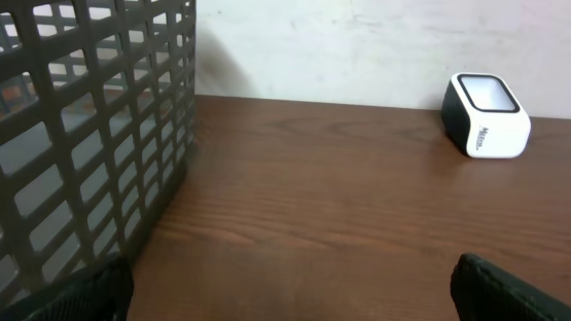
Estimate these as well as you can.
Prompt: Going by depth from the camera, is the point at (258, 312) the nearer one relative to the point at (263, 33)? True or false?
Response: true

